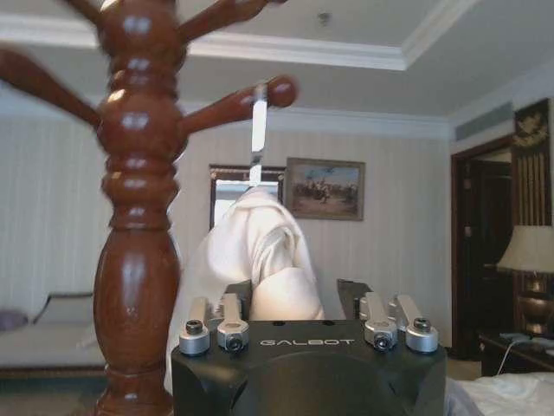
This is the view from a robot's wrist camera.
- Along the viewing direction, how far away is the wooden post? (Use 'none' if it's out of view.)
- approximately 0.31 m
